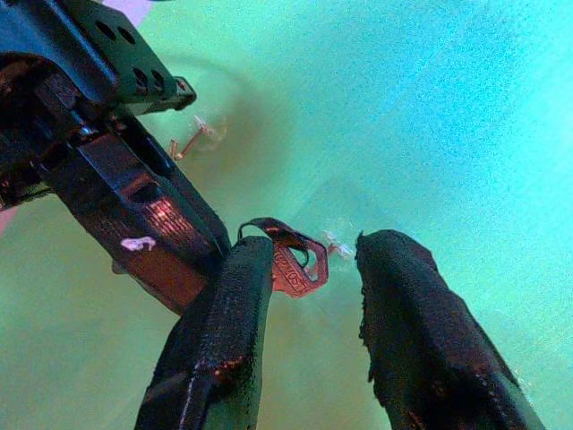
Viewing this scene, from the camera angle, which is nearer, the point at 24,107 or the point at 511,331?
the point at 24,107

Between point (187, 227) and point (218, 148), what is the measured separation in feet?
0.400

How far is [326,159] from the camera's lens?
0.183 metres

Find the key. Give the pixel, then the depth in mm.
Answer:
(296,265), 116 mm

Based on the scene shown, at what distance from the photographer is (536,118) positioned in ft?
0.493

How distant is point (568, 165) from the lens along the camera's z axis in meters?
0.144

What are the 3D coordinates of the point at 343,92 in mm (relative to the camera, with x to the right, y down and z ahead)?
(29, -60, 184)

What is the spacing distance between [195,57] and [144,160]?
14.0 centimetres

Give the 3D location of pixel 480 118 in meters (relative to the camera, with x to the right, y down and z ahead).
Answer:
(0.085, -0.041, 0.158)

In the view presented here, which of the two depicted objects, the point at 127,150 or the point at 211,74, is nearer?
the point at 127,150

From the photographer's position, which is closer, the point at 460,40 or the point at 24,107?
the point at 24,107

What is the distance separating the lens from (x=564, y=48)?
0.491 ft

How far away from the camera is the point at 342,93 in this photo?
18.4 cm

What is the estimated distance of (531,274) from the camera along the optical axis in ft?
0.472

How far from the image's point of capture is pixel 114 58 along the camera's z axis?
93 millimetres

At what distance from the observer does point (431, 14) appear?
0.171 meters

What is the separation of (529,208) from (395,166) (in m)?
0.057
